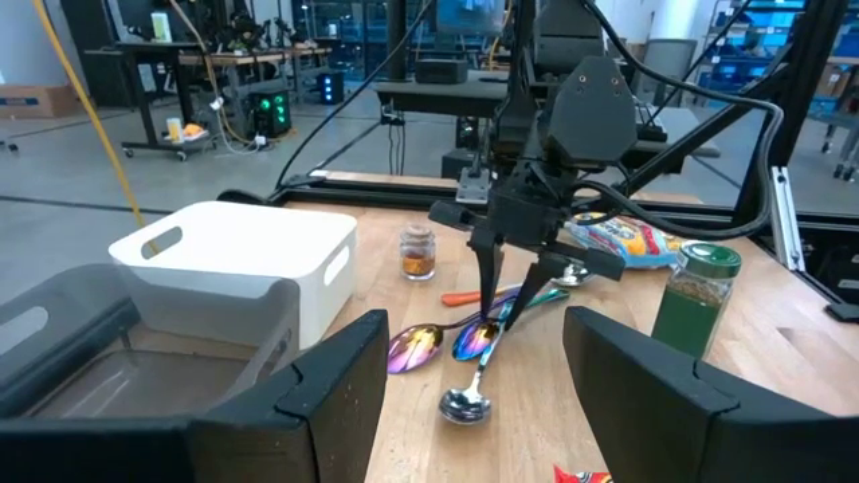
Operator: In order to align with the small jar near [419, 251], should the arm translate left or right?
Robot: left
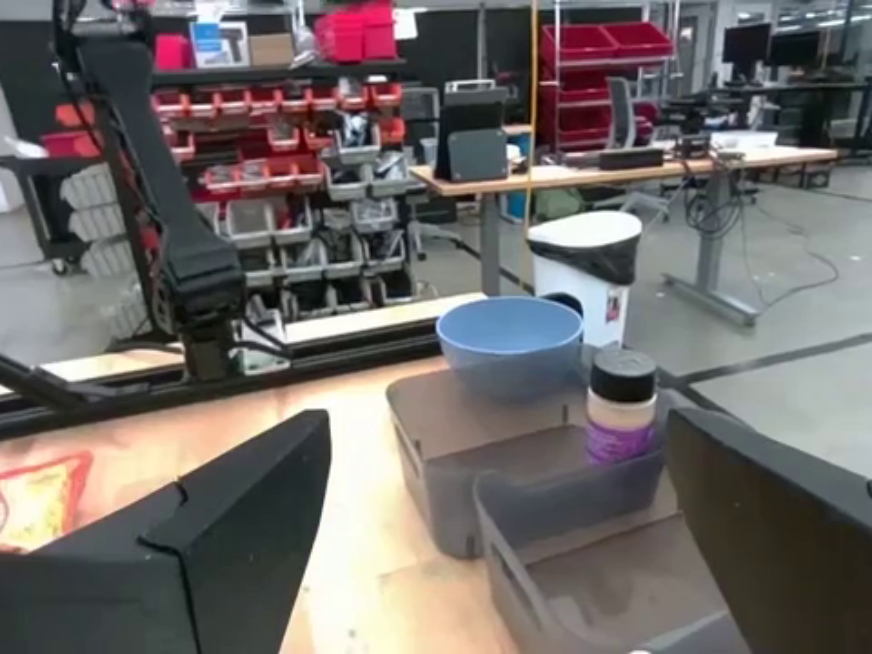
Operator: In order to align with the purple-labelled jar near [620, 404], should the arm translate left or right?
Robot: right
